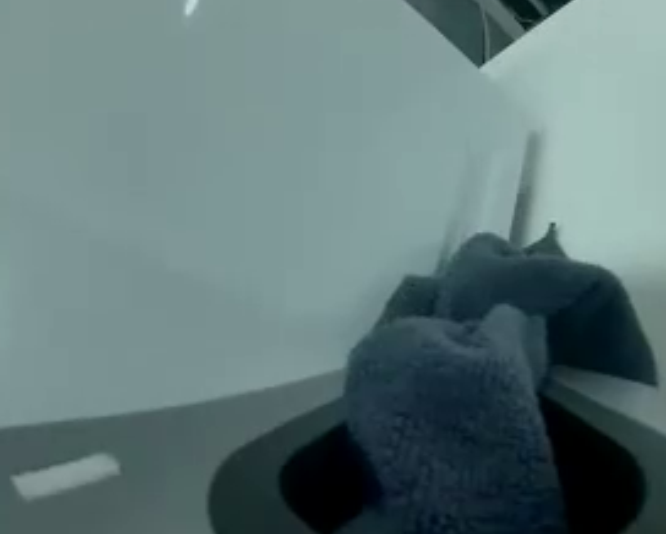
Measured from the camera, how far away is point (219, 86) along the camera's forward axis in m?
0.141

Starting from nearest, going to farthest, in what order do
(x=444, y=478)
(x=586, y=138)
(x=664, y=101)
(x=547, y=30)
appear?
(x=444, y=478) < (x=664, y=101) < (x=586, y=138) < (x=547, y=30)

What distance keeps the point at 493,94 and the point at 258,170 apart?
0.441 feet

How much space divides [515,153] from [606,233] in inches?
2.95

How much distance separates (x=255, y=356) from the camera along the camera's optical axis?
15.2 centimetres

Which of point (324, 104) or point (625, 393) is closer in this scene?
point (625, 393)

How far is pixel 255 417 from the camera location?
8.5cm

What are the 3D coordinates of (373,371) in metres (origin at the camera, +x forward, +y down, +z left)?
(0.078, 0.022, -0.008)

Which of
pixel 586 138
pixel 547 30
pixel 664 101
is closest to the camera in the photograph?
pixel 664 101

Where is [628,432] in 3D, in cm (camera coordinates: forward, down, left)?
(5.7, 3.7, -5.3)

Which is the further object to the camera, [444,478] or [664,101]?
[664,101]

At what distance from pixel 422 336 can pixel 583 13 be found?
0.274 metres

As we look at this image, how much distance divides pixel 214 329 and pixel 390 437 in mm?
96

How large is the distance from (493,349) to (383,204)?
0.096 meters

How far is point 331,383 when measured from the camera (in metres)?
0.099

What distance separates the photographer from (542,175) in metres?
0.183

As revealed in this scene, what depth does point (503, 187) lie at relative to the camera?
181mm

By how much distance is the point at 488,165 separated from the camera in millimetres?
178

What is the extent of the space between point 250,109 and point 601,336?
0.148m

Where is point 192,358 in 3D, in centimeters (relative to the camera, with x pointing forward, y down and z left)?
(15.1, 3.5, 5.4)

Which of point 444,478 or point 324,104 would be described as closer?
point 444,478

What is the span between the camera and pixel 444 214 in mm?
168

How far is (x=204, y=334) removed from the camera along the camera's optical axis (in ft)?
0.492
